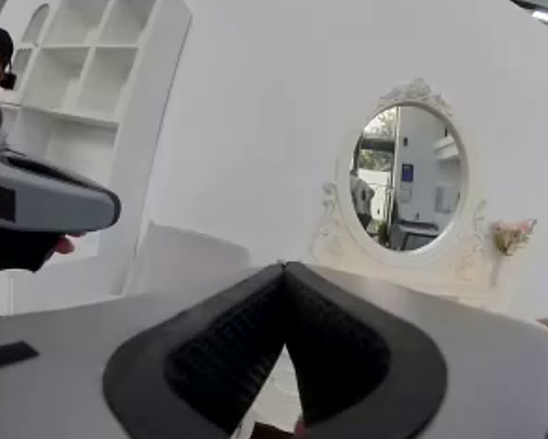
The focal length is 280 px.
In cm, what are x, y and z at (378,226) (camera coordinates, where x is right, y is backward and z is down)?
(40.2, -108.1, 4.1)

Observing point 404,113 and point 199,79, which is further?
point 199,79

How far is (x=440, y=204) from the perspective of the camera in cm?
104.4

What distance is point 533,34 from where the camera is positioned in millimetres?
857

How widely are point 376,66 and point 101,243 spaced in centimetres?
132.3

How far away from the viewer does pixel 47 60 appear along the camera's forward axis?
107.8 centimetres

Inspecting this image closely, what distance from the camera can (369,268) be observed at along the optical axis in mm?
1072

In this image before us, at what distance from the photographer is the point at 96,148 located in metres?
1.195

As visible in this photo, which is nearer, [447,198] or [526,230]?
[526,230]

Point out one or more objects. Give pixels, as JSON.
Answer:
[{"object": "mirror", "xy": [408, 178]}]

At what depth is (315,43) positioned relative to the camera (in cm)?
105.6

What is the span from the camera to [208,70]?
1156 millimetres

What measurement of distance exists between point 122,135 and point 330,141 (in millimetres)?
826

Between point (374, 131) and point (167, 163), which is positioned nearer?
point (374, 131)

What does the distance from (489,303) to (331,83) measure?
111.4 centimetres

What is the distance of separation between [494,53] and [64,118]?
2.091 m

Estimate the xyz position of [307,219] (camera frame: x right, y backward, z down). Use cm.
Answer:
(13.2, -113.1, 0.2)

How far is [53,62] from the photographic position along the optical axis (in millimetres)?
1107
